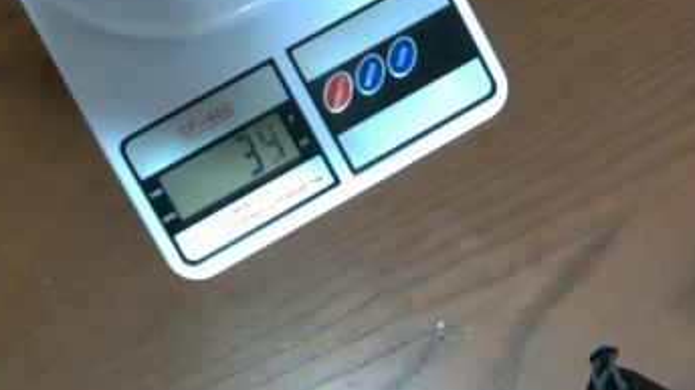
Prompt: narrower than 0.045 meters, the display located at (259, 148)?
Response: Yes.

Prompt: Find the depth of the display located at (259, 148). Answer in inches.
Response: 9.9 inches.

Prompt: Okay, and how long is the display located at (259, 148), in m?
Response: 0.051 meters.

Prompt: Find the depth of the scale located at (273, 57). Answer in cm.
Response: 25.1 centimeters.

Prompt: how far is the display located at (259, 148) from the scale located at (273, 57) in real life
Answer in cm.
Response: 3.5 centimeters.

